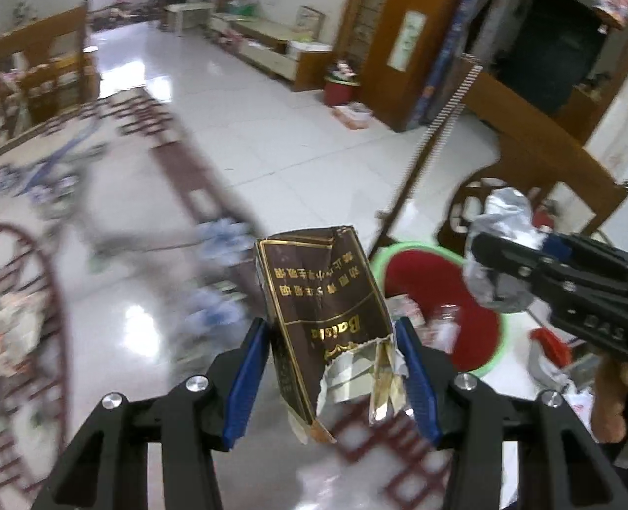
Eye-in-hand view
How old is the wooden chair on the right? Can't tell from the photo.
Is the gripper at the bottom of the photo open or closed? Partly open, around an object.
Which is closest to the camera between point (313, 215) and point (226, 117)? point (313, 215)
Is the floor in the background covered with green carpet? No, the floor is made of pale, shiny tiles.
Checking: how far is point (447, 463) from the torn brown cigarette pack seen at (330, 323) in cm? 21.8 cm or so.
